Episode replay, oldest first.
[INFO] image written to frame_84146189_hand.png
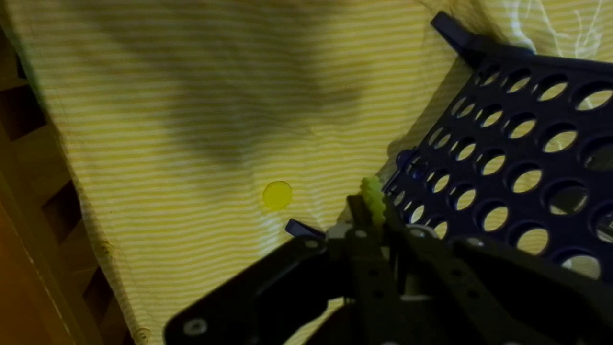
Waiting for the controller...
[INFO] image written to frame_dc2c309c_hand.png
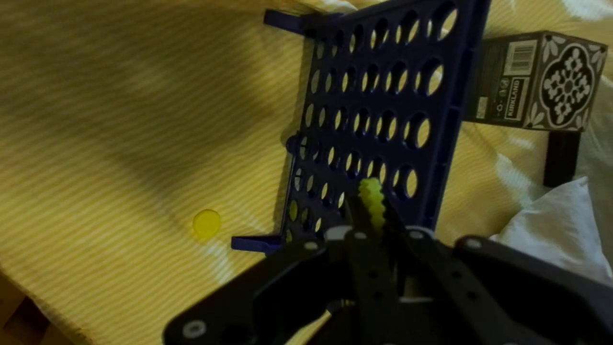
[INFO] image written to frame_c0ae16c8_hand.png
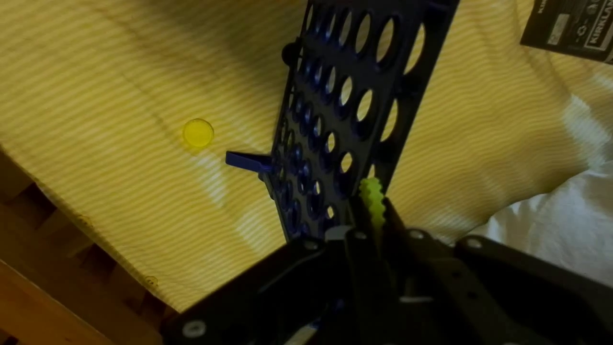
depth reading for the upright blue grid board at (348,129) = 7.4 inches
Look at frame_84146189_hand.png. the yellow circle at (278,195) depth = 14.7 inches
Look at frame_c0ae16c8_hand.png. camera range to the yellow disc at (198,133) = 15.1 inches
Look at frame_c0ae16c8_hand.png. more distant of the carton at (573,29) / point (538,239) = point (538,239)
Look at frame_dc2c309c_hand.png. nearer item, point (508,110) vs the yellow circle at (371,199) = the yellow circle at (371,199)
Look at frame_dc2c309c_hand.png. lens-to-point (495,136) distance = 22.0 inches
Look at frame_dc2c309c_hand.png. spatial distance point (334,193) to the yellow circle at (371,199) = 6.0 inches
